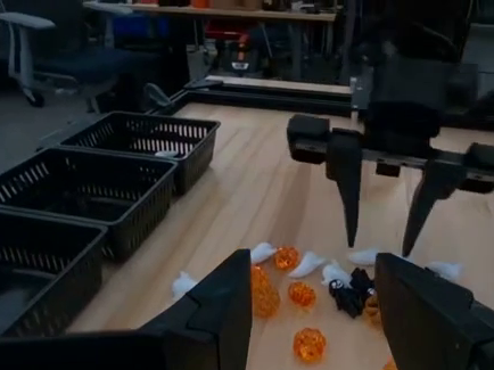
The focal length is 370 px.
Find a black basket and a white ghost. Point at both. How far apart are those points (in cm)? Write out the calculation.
Black basket: pixel (107, 189), depth ≈ 40.6 cm
White ghost: pixel (312, 261), depth ≈ 32.1 cm
Offset across the image ≈ 23.3 cm
Depth offset = 40.6 − 32.1 = 8.5 cm
Total distance = √(offset across the image² + depth offset²) = √(23.3² + 8.5²) = 24.8 cm
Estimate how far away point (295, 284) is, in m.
0.293
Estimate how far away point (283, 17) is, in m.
2.397
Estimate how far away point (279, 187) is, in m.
0.434
